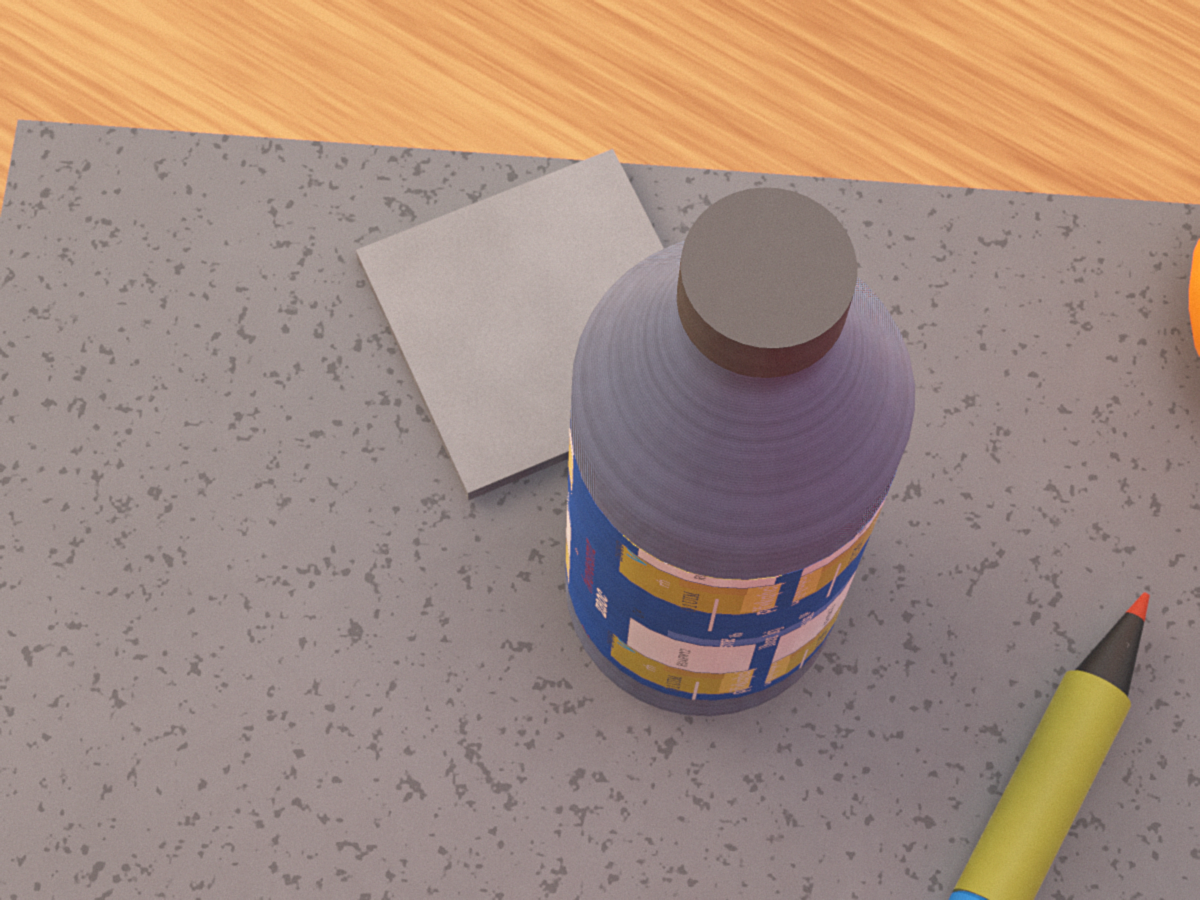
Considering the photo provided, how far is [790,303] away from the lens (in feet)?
1.287

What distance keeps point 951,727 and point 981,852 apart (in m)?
0.035

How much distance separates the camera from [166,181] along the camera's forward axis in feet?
1.951

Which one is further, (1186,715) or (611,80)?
(611,80)

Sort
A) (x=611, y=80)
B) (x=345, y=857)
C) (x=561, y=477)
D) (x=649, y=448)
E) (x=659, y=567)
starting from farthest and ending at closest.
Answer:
(x=611, y=80) → (x=561, y=477) → (x=345, y=857) → (x=659, y=567) → (x=649, y=448)

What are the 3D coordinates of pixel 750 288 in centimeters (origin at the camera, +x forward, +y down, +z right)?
(39.3, -2.7, 2.5)

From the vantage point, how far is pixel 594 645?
0.539 metres

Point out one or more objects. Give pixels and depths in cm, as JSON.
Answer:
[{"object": "bottle", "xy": [730, 454], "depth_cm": 41.9}]

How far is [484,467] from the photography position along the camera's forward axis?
1.848ft

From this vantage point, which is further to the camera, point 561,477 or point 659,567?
point 561,477

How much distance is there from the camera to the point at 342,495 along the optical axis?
566mm

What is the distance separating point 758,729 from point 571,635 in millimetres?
49

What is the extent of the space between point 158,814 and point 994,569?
206mm

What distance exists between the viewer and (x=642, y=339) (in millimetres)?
423

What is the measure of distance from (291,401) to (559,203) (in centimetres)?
8.4

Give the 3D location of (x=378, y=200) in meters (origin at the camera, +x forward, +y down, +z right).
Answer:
(0.594, -0.064, -0.056)

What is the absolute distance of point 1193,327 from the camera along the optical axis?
21.88 inches

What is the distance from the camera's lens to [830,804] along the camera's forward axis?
54.1 cm
